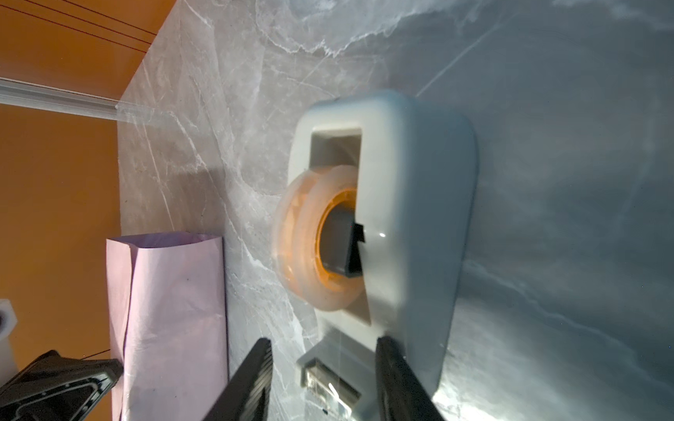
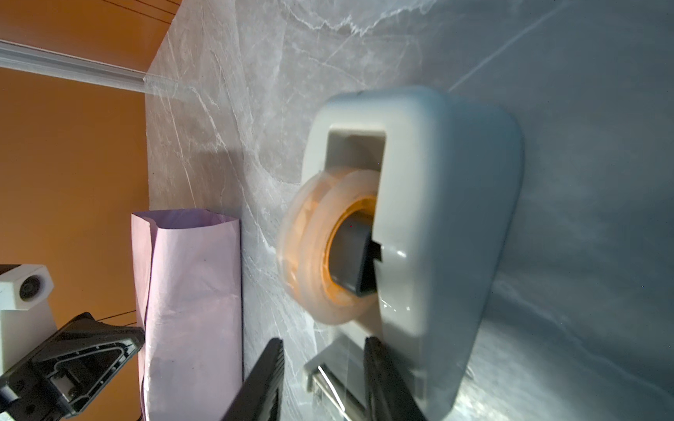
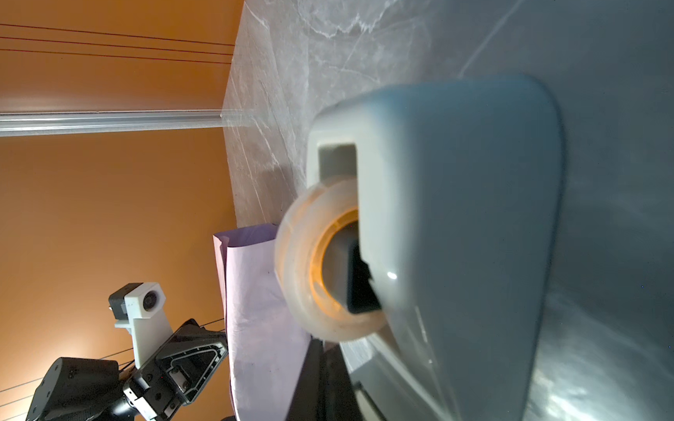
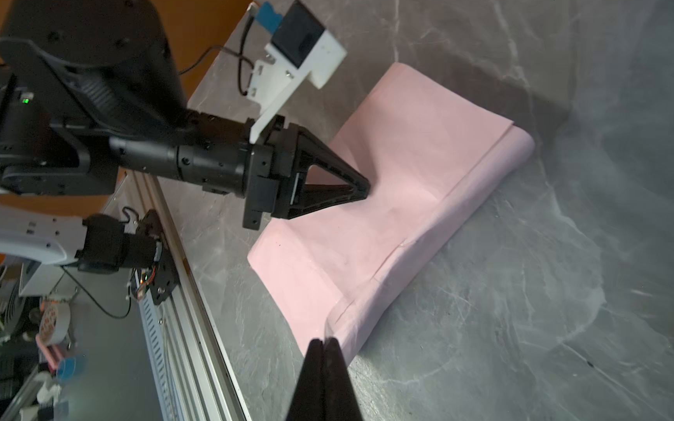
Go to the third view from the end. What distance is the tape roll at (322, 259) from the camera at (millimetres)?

Depth: 75 mm.

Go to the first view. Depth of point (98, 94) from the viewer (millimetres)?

That's 630 mm.

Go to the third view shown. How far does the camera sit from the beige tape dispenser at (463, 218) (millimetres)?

It's 59 mm away.

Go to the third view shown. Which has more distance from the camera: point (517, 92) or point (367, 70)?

Point (367, 70) is farther.

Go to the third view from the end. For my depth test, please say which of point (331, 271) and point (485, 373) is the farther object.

That's point (485, 373).

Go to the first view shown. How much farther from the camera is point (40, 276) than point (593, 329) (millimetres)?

Point (40, 276) is farther by 506 mm.

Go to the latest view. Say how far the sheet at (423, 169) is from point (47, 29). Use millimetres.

Straight line: 243 mm.

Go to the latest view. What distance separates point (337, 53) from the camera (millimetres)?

That's 176 mm.

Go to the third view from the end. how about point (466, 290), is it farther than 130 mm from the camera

No.

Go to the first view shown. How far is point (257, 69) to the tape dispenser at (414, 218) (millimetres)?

Looks like 186 mm.

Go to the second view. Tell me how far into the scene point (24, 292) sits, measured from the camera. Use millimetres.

Its depth is about 227 mm.

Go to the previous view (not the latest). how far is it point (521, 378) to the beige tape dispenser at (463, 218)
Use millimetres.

I get 59 mm.

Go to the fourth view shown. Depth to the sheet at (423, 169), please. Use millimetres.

226 mm, roughly.

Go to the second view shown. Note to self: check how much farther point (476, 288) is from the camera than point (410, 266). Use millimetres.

I'd say 23 mm.

